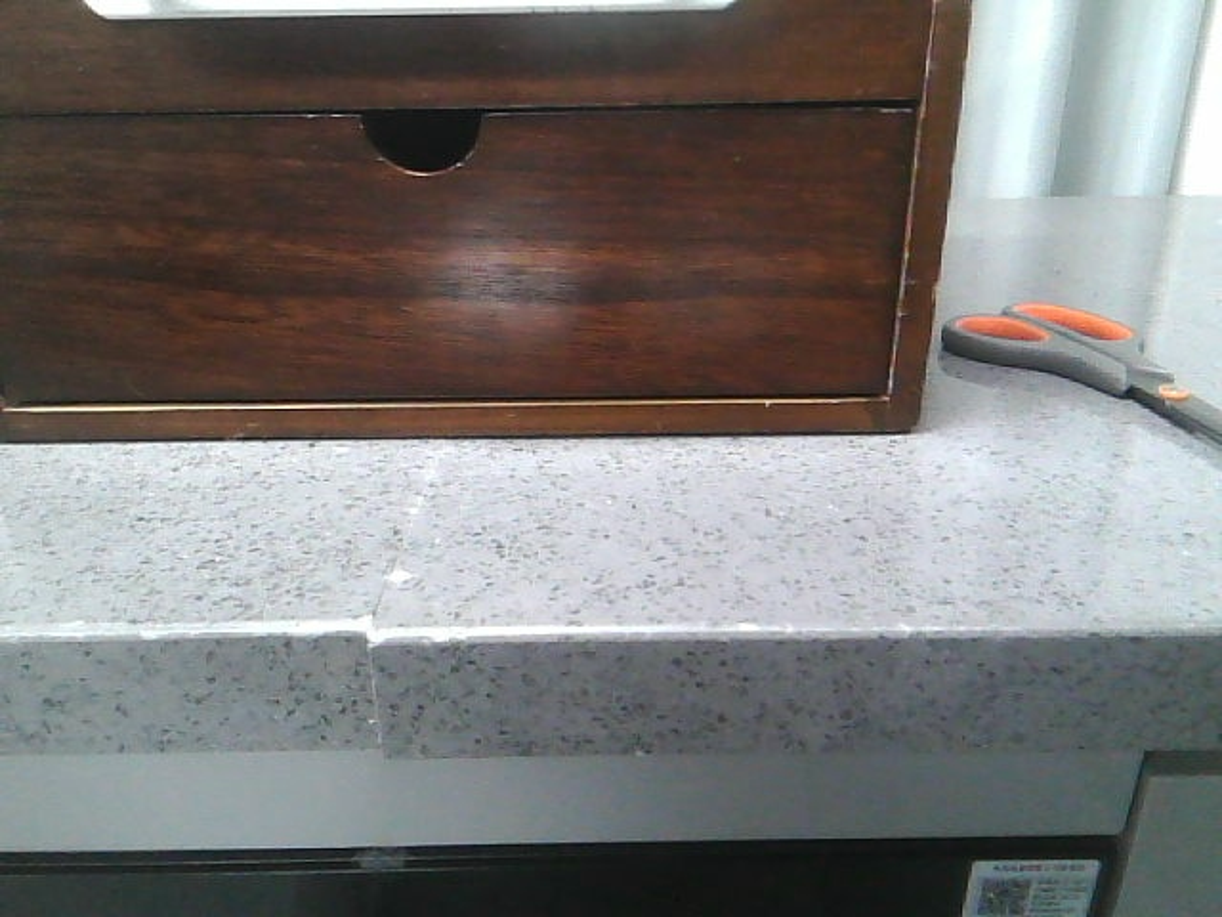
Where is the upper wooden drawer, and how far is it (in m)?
(56, 56), 0.300 m
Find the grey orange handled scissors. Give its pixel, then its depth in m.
(1018, 335), 0.434 m
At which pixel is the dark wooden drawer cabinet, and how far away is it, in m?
(736, 222), 0.318 m
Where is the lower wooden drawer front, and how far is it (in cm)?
(149, 258), 32.5 cm
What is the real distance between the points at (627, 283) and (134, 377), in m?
0.181
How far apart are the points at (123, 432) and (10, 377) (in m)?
0.043
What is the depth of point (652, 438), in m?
0.347
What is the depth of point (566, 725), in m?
0.248
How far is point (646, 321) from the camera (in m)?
0.332
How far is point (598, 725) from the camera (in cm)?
24.8
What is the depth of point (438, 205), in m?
0.317
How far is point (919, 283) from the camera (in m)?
0.325
